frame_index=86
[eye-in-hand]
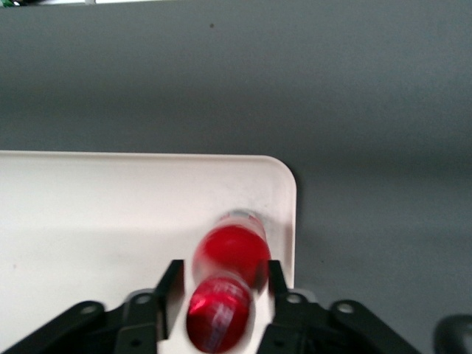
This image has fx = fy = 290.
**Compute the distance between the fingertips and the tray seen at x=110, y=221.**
~192mm.

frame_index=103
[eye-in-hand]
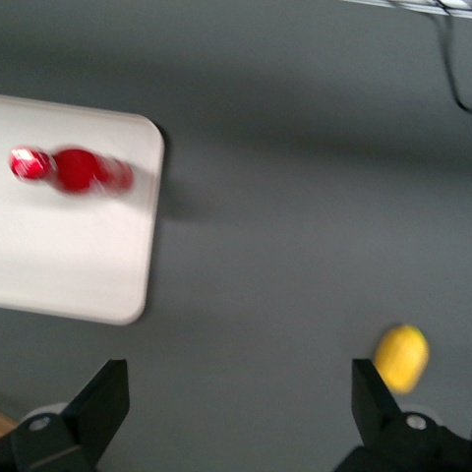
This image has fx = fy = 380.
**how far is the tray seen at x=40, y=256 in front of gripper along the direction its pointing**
~334mm.

